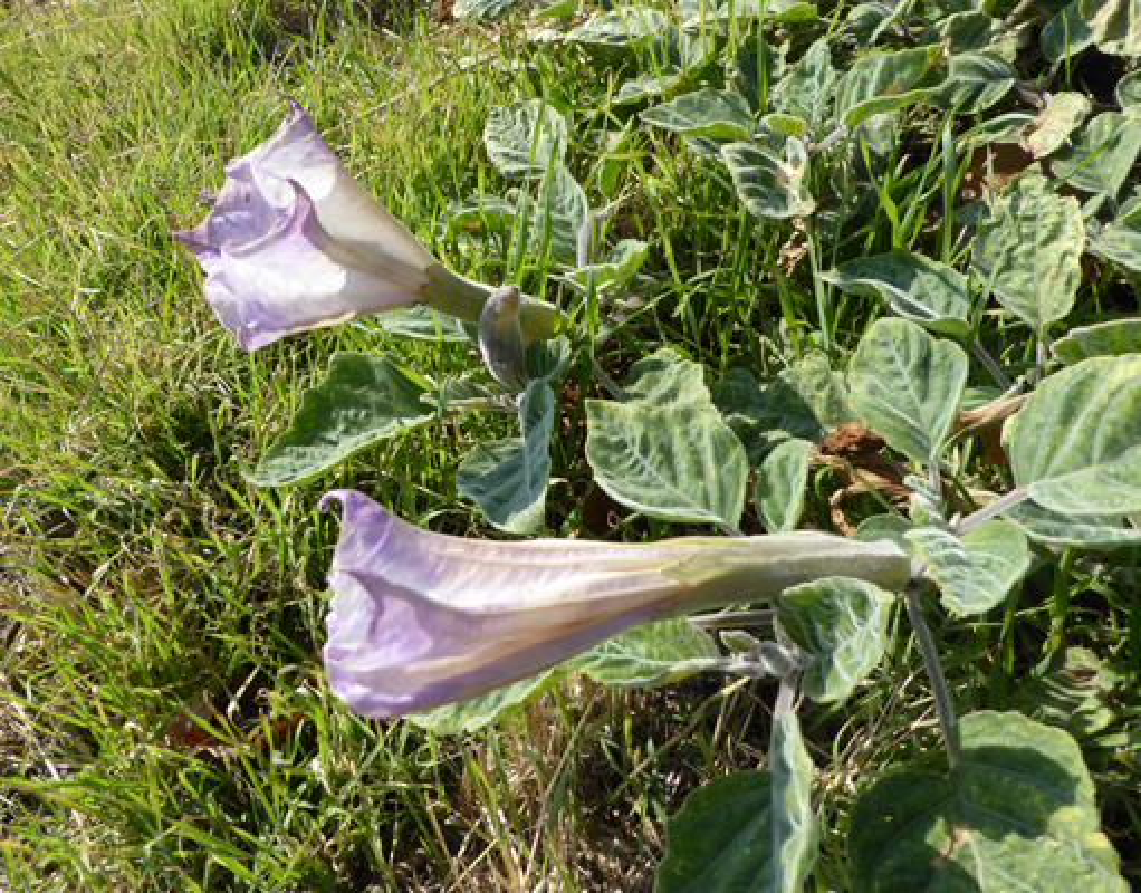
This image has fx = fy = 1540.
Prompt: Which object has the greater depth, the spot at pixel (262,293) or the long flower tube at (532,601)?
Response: The spot at pixel (262,293)

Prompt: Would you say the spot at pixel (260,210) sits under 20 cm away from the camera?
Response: No

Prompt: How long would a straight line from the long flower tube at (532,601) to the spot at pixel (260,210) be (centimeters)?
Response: 19.5 cm

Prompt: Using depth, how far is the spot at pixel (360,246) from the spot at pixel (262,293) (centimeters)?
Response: 4.2 cm

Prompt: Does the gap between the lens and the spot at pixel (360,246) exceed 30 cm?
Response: Yes

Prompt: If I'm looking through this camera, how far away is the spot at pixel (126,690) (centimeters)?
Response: 59.7 cm

